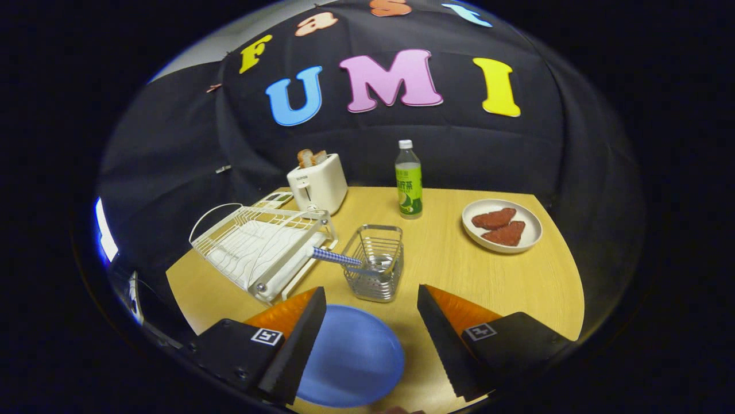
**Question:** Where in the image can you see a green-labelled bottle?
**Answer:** (408, 181)

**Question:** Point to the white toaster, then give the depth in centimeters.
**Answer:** (318, 183), 47.9 cm

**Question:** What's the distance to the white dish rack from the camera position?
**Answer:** 45.1 cm

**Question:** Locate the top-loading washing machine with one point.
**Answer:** I'd need a view that shows the top-loading washing machine, and this one doesn't.

